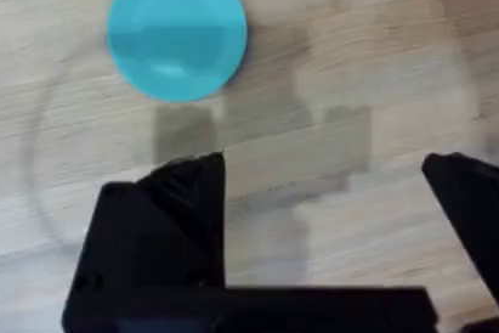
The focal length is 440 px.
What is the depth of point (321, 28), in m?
0.38
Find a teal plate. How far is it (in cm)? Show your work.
Position in the image: (176, 28)
Endpoints: (107, 31), (247, 31)
Apparent size = 247 - 107 = 140 px
True size ≈ 11.6 cm
Distance = focal length × true size / apparent size = 440 × 11.6 / 140 = 36.5 cm
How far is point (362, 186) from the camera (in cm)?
40.5
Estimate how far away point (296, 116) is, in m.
0.39
